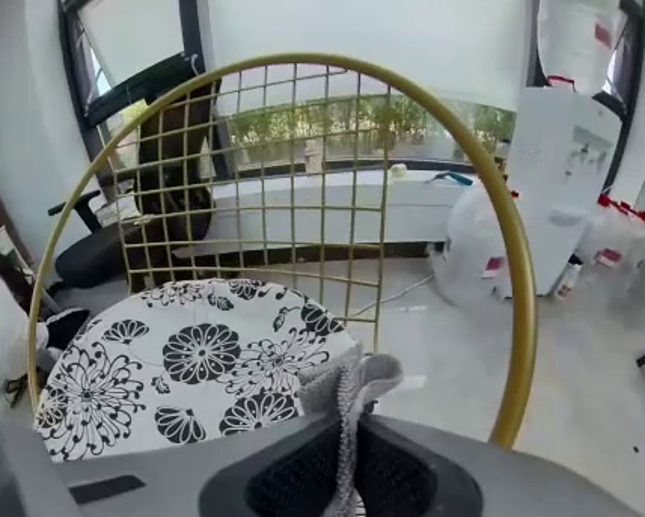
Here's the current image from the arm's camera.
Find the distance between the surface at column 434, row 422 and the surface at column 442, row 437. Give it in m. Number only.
0.622
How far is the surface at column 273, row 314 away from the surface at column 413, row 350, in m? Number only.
0.617
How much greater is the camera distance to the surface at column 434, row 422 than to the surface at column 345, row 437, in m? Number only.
0.395
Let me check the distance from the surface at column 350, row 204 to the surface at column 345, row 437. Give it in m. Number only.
0.998
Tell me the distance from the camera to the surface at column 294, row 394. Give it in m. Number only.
0.179
